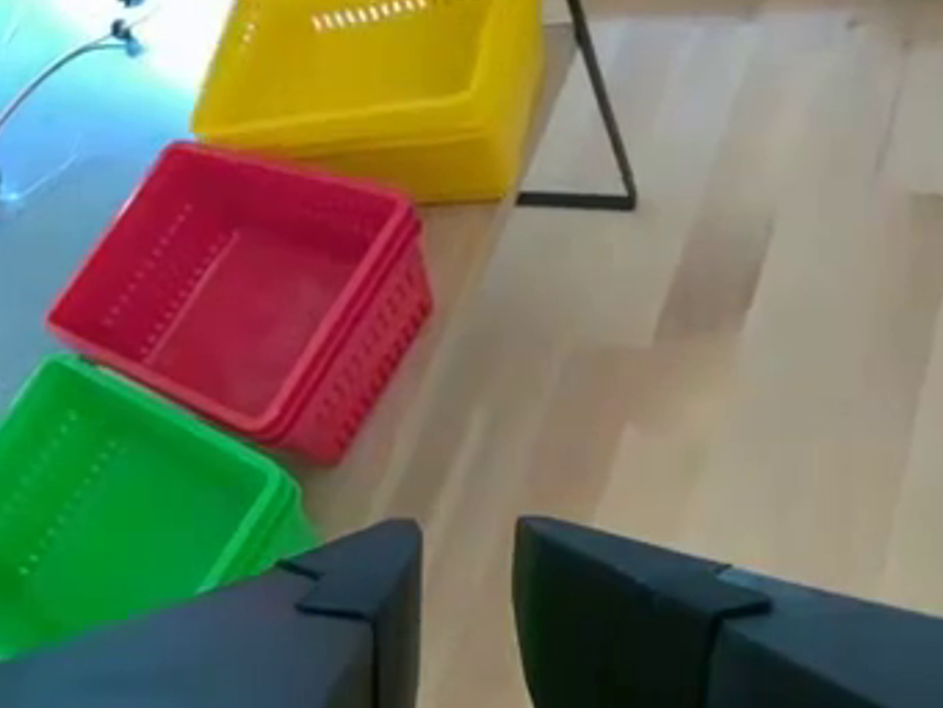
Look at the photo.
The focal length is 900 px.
Operator: If I push the red basket near (250, 294) from its right side, will it move away from the centre or toward the centre of the photo?
[A] toward the centre
[B] away from the centre
Robot: [B]
Operator: From the camera's own point of view, is the red basket near (250, 294) toward its left or right?
[A] right
[B] left
Robot: [B]
